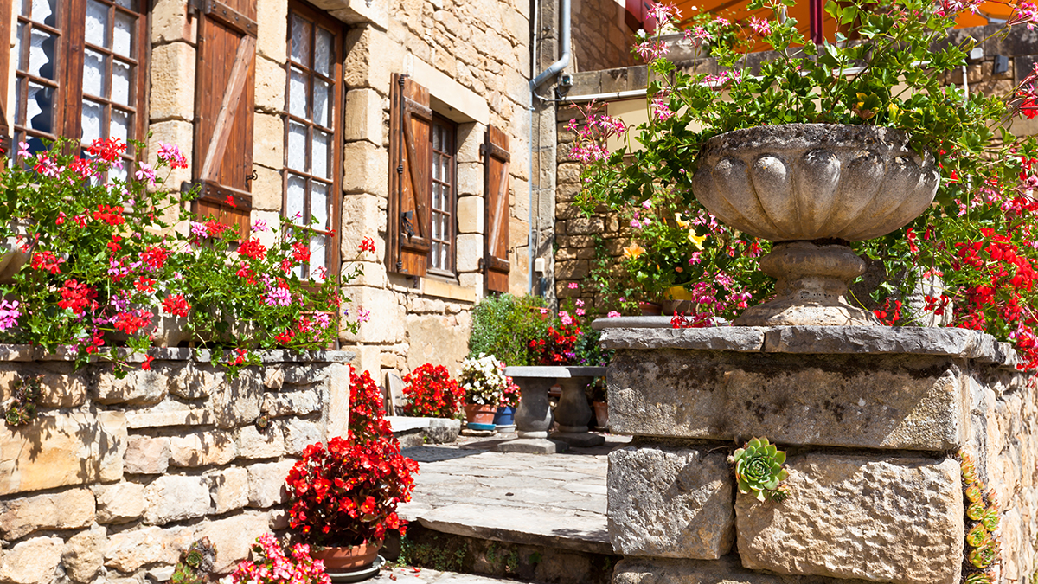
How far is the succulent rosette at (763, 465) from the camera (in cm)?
218.2
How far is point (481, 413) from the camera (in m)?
7.188
